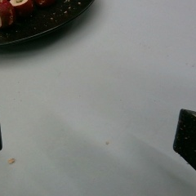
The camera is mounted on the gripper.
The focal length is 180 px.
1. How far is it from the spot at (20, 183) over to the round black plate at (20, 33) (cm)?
14.3cm
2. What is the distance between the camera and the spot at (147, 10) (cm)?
22.1cm
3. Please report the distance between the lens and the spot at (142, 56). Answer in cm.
17.5cm
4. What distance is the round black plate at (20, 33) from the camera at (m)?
0.173m
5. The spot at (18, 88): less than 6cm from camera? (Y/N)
N
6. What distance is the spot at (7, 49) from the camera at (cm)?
18.8cm
